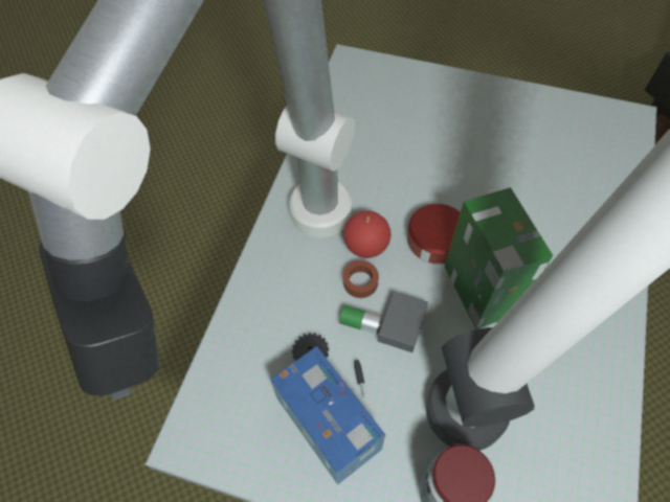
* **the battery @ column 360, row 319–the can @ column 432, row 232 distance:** 0.162m
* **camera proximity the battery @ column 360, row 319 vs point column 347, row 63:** The battery @ column 360, row 319
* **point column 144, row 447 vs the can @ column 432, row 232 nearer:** The can @ column 432, row 232
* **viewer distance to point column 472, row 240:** 0.689m
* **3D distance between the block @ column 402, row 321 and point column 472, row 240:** 0.141m
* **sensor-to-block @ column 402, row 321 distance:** 0.749m
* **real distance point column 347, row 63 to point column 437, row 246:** 0.419m
